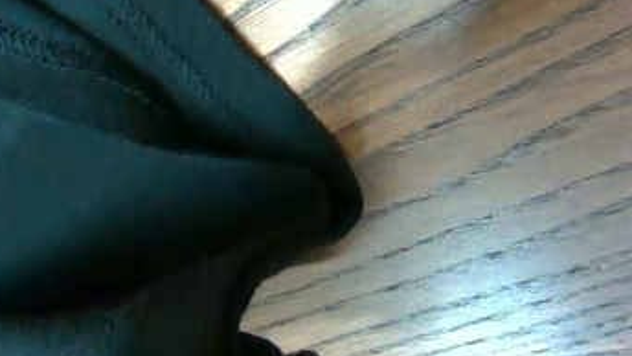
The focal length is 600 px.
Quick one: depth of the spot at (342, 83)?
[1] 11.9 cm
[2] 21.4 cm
1
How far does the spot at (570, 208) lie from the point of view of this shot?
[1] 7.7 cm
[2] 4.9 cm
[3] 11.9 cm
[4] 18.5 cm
3
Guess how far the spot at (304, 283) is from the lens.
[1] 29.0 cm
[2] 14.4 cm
2
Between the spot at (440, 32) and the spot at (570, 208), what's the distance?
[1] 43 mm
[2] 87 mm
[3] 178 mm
1
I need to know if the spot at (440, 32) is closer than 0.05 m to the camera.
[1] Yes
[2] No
2
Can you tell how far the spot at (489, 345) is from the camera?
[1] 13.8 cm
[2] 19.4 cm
1
